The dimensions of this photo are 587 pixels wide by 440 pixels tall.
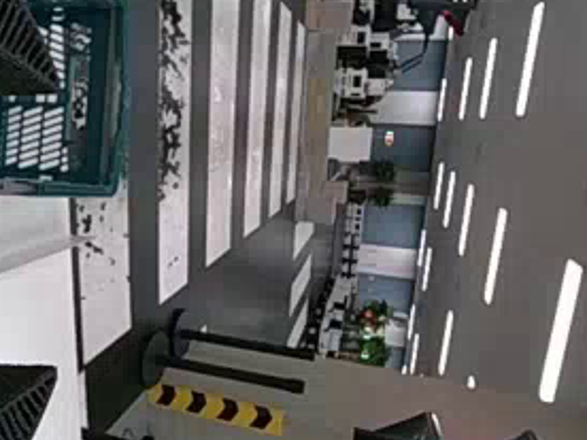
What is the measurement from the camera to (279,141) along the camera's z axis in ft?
17.334

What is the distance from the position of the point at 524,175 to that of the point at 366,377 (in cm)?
361.8

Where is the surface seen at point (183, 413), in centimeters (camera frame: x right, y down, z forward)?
(-64.7, 114.6, 263.5)

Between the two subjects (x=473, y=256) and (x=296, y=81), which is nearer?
(x=296, y=81)

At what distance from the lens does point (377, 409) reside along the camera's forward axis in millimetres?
2700

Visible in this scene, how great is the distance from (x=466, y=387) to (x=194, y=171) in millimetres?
2180

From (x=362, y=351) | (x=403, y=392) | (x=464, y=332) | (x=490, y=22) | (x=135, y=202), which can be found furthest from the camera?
(x=362, y=351)

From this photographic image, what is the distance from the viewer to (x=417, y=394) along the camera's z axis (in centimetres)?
287.1

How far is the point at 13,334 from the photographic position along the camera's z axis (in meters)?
0.528

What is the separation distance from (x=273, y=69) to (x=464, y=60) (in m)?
7.593

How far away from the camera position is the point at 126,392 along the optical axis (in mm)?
2334

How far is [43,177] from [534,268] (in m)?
5.079

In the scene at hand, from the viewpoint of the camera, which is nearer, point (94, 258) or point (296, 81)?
point (94, 258)

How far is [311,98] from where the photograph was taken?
6.881m

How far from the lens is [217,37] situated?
122.25 inches

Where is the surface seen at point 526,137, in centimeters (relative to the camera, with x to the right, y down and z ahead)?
(260.1, -93.6, 560.6)

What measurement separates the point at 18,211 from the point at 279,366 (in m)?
2.835

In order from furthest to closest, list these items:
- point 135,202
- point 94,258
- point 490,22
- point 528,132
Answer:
point 490,22, point 528,132, point 135,202, point 94,258

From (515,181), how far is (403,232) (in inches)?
388.25

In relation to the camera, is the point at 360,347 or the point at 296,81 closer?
the point at 296,81

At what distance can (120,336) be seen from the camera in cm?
221.3

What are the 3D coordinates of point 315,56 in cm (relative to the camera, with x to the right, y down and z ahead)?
(29.2, -232.2, 667.3)

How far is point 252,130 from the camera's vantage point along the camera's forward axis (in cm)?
414.5
